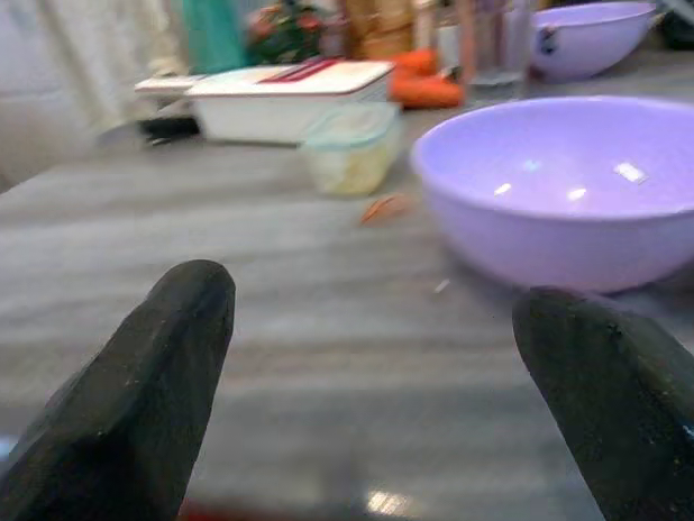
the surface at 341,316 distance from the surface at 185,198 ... 23.3 cm.
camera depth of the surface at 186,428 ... 7.5 cm.
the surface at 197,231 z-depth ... 34.4 cm.
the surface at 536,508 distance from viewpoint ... 14.4 cm.
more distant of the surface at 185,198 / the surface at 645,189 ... The surface at 185,198.
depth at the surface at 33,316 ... 28.3 cm.
